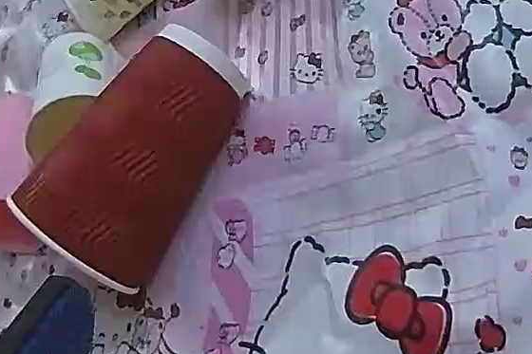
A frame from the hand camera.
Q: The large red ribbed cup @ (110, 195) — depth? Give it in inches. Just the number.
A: 10.5
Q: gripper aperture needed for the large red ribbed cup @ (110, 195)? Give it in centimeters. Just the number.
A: 7.3
